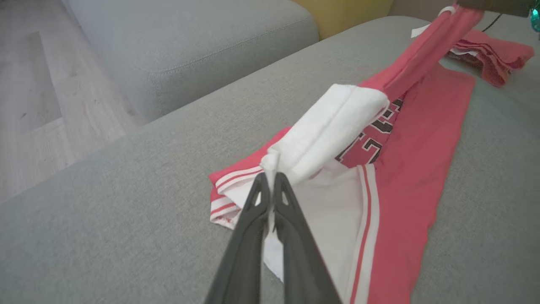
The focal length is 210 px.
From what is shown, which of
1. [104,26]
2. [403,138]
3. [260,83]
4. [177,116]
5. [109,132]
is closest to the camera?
[403,138]

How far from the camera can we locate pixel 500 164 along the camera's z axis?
238 mm

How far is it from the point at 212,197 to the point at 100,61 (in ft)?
4.47

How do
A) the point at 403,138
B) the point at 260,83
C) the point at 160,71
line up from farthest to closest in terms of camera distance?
the point at 160,71 → the point at 260,83 → the point at 403,138

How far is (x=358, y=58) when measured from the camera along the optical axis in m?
0.37

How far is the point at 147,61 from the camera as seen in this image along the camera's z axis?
1.458ft

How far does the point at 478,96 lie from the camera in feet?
1.01

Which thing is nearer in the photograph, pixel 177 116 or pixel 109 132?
pixel 177 116

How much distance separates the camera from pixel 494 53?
1.031 ft

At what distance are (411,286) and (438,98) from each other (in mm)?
263

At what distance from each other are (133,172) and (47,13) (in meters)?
2.50

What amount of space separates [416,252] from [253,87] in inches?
11.76

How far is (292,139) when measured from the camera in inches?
5.24

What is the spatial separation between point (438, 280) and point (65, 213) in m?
0.37

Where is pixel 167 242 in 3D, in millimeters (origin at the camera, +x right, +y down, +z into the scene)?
(-93, 75, 186)

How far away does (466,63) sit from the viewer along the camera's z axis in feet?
1.19

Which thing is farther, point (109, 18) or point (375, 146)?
point (109, 18)

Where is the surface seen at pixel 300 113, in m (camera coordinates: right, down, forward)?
(0.041, -0.064, 0.279)

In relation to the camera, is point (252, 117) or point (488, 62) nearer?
point (252, 117)

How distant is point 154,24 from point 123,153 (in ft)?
1.38

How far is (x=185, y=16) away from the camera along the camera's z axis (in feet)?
1.70

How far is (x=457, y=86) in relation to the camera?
30.3 cm

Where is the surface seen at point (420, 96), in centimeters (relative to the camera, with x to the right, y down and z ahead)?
(21.6, -9.3, 28.9)
